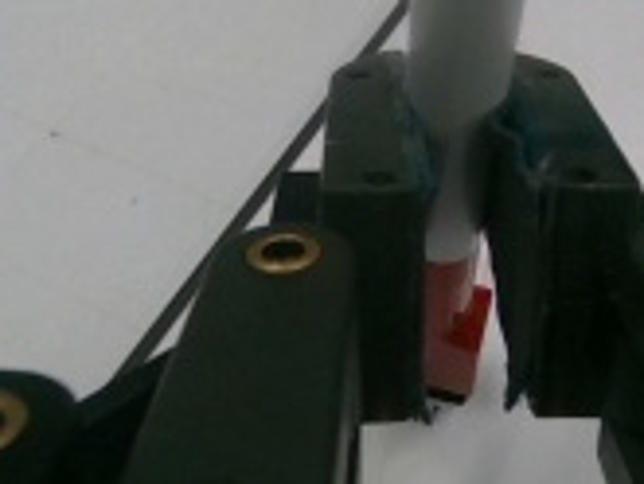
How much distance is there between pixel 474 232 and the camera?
10.2cm

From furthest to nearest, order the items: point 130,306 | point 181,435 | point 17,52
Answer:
point 17,52, point 130,306, point 181,435

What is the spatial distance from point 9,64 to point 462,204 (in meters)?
0.142

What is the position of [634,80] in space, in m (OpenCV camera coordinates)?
(0.068, -0.035, 0.177)

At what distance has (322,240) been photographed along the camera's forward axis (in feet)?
0.248

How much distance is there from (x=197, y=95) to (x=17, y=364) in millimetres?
69

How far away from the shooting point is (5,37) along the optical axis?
0.686 feet

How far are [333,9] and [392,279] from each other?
0.451 feet

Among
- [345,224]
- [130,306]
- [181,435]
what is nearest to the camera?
[181,435]

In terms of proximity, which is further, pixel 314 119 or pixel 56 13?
pixel 56 13

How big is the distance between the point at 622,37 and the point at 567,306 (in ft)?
0.409

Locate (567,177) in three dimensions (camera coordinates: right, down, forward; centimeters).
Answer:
(2.4, -0.6, 7.9)

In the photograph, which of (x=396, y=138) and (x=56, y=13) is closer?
(x=396, y=138)

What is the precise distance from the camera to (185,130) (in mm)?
186

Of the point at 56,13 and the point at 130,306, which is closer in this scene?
the point at 130,306

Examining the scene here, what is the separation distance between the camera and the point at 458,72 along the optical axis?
0.087 m

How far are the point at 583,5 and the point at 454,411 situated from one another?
0.106 meters

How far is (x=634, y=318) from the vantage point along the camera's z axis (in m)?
0.072

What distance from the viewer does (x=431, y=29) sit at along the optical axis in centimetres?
8.4

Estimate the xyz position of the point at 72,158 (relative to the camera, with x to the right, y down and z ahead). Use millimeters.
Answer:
(-52, -18, 185)

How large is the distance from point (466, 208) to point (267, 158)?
0.279 feet

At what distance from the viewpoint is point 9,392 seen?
0.218ft

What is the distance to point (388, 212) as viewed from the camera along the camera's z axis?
0.078 meters
